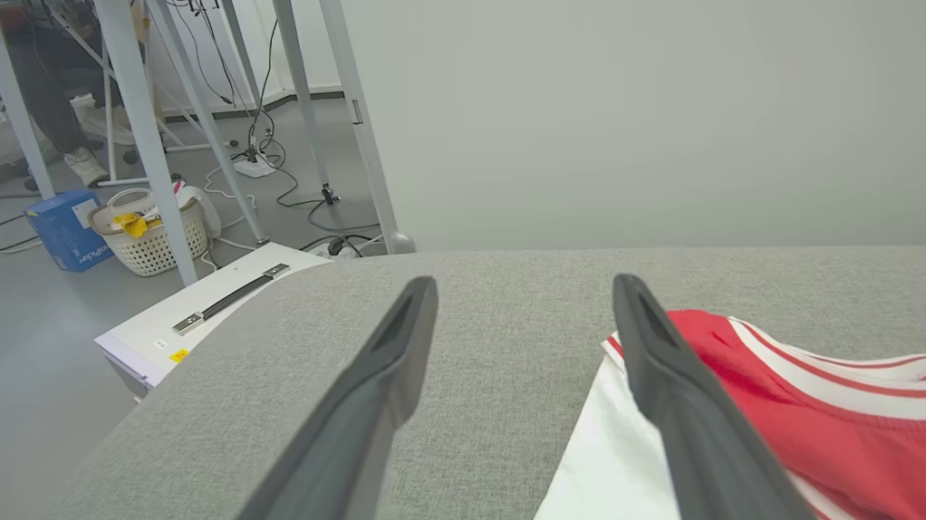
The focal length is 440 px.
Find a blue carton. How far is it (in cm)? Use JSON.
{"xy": [65, 229], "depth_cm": 103.8}
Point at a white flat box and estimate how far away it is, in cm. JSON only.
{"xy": [199, 312], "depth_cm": 64.5}
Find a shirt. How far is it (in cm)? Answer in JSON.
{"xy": [881, 455], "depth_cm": 17.2}
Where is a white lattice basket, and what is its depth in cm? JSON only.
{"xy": [149, 239], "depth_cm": 99.0}
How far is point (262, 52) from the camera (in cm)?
218.0
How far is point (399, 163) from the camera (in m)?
0.61
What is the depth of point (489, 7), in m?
0.50
